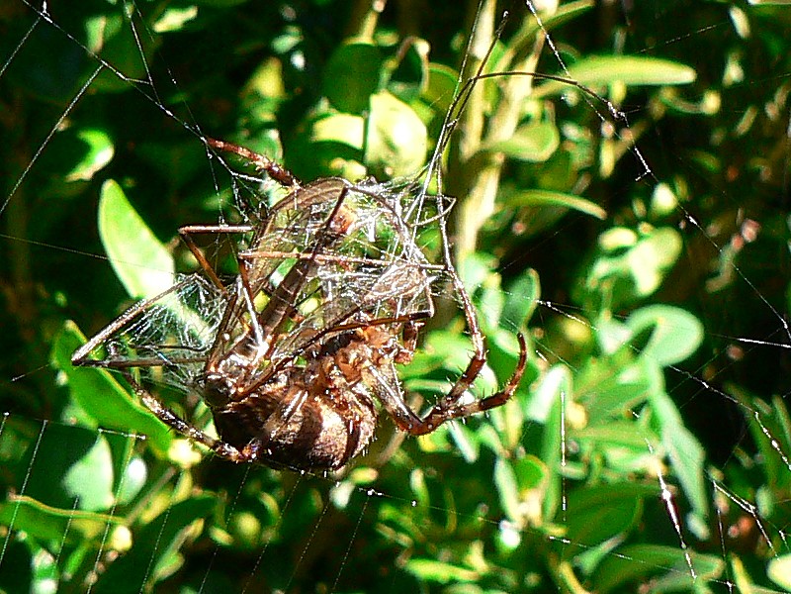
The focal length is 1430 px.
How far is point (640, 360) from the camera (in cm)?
12.4
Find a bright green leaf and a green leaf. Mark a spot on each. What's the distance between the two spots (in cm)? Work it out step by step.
Bright green leaf: pixel (106, 394), depth ≈ 10.9 cm
Green leaf: pixel (620, 73), depth ≈ 12.2 cm
Gap across the image ≈ 4.9 cm
Depth gap = 12.2 - 10.9 = 1.3 cm
Straight-line distance = sqrt(gap across the image^2 + depth gap^2) = sqrt(4.9^2 + 1.3^2) = 5.1 cm
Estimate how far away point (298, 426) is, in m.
0.115
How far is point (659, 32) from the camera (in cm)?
13.8
